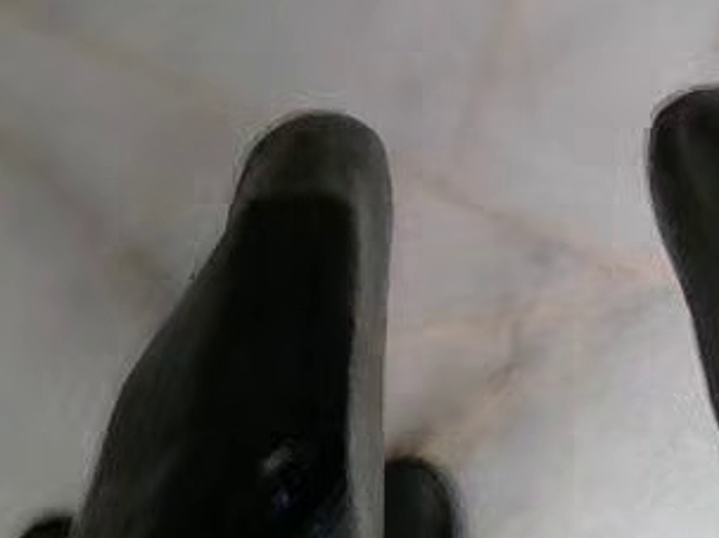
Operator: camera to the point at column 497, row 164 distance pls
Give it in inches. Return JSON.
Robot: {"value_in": 25.8}
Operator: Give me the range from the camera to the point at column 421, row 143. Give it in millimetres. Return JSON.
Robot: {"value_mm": 665}
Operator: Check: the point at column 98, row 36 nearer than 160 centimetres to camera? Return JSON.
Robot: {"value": true}
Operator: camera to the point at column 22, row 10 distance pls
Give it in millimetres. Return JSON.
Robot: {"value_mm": 779}
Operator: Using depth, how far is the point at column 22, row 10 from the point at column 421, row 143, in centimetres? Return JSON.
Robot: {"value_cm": 35.9}
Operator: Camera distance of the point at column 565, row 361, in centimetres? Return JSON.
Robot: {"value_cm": 64.1}
